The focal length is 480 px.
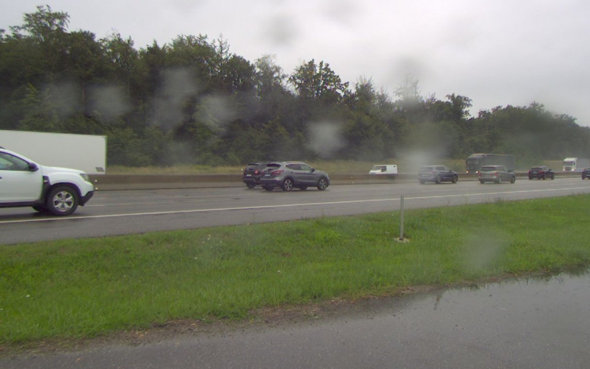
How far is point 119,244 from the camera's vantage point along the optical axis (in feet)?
23.1

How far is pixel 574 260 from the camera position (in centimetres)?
781

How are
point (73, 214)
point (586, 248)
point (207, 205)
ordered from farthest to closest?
1. point (207, 205)
2. point (73, 214)
3. point (586, 248)

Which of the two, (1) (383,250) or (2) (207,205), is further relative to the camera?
(2) (207,205)

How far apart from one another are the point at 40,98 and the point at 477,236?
6863cm

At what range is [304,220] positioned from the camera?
9831 mm

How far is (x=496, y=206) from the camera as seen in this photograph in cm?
1397

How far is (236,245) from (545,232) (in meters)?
6.72

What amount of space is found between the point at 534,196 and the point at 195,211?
12767mm

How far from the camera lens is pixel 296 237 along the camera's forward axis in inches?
340

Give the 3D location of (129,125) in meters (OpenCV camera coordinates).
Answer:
(-27.30, -9.26, 77.51)

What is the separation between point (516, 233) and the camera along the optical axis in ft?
33.0

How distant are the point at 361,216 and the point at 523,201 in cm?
782

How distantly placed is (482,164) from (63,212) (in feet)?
126

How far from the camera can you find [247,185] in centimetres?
2875

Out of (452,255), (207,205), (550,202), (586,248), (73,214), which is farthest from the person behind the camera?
(550,202)

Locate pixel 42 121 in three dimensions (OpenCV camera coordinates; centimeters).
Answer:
(-3430, -814, 6363)

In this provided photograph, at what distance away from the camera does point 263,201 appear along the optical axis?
14662 mm

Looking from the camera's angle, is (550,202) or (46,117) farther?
(46,117)

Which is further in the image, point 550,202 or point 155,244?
point 550,202

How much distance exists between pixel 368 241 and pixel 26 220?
733cm

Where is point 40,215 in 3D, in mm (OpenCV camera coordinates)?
(-5575, 640, 10329)

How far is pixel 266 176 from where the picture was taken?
24963 millimetres
